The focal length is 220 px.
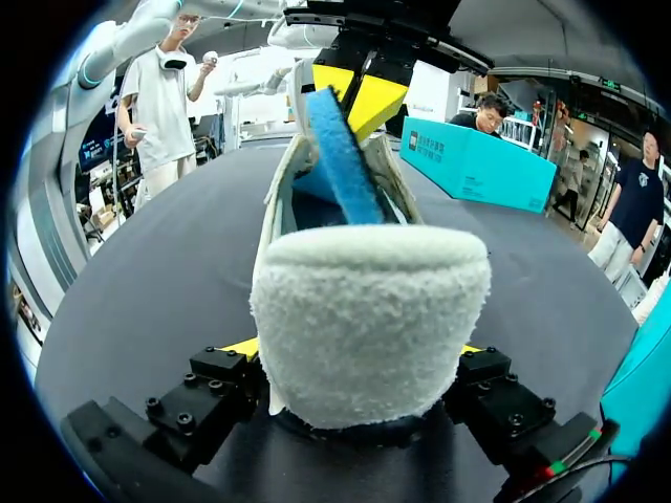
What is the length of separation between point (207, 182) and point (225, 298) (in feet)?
1.267

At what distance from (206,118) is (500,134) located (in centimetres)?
410.2

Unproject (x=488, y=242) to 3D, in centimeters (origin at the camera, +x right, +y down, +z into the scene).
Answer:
(18.5, -2.1, 25.8)

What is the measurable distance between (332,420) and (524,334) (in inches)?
7.07

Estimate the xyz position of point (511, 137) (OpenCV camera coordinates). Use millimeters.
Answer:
(2464, -1864, 2367)

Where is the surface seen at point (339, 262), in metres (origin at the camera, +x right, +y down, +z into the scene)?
(-0.002, 0.001, 0.042)

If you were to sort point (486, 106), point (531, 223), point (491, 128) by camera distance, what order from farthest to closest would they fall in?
point (491, 128)
point (486, 106)
point (531, 223)

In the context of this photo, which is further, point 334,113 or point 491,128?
point 491,128

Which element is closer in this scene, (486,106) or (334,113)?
(334,113)

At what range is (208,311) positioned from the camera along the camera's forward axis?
144 mm

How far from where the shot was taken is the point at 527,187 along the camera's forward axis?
1.184 ft

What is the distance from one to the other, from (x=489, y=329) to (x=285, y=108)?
4363 mm

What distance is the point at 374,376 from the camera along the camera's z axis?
4.7 centimetres

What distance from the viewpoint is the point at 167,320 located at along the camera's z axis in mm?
129

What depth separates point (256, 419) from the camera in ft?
0.292

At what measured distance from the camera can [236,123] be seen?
1540 millimetres

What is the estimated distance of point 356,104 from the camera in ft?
0.248

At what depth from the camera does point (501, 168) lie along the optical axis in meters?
0.334

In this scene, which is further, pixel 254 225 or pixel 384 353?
pixel 254 225

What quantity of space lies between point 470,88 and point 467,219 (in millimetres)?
5178

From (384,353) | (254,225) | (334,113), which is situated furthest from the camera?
(254,225)

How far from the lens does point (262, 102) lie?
10.089 ft
